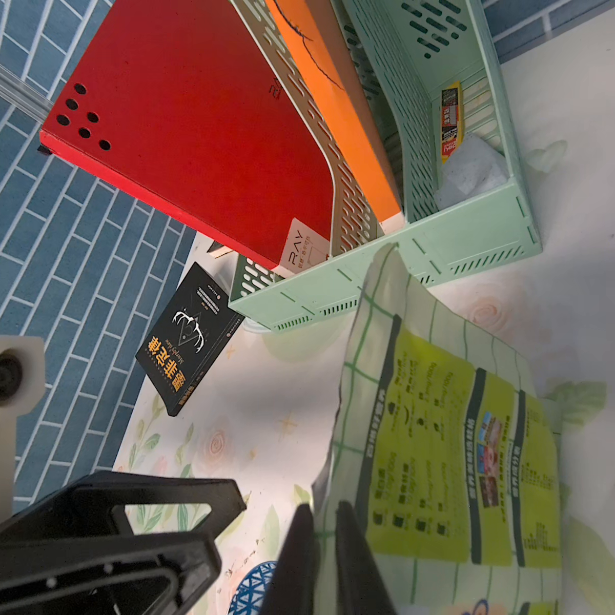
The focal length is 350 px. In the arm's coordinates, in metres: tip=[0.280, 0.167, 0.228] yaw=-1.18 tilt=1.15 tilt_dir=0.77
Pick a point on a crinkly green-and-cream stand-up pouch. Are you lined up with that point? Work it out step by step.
Crinkly green-and-cream stand-up pouch: pixel (445, 441)
Going straight down, the gripper lands at: (519, 537)
Error right in the image ≈ 0.018 m, ignoring height (the point only appears left of the landing spot because of the viewpoint)
Error up in the image ≈ 0.027 m
Image right, in the arm's axes = (cos(yaw), sin(yaw)) = (cos(-1.18), sin(-1.18)) = (0.381, -0.925)
Image up, in the arm's axes = (-sin(yaw), cos(yaw)) = (0.925, 0.381)
Move = error right * image right + error up * image up = 0.018 * (0.381, -0.925) + 0.027 * (0.925, 0.381) = (0.032, -0.006) m
Target = tip + move = (0.280, 0.167) + (0.032, -0.006) = (0.312, 0.161) m
Length of the move = sqrt(0.032^2 + (-0.006)^2) = 0.033 m
Lined up (within 0.02 m)? 0.033 >= 0.02, so no
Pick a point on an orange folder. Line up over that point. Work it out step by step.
Orange folder: pixel (322, 73)
Going straight down, the gripper lands at: (519, 537)
Error right in the image ≈ 0.005 m, ignoring height (the point only appears left of the landing spot because of the viewpoint)
Error up in the image ≈ 0.213 m
Image right, in the arm's axes = (cos(yaw), sin(yaw)) = (cos(-1.18), sin(-1.18)) = (0.381, -0.925)
Image up, in the arm's axes = (-sin(yaw), cos(yaw)) = (0.925, 0.381)
Move = error right * image right + error up * image up = 0.005 * (0.381, -0.925) + 0.213 * (0.925, 0.381) = (0.199, 0.077) m
Target = tip + move = (0.280, 0.167) + (0.199, 0.077) = (0.479, 0.244) m
Length of the move = sqrt(0.199^2 + 0.077^2) = 0.213 m
Lined up before the move (within 0.02 m)? 0.213 >= 0.02, so no
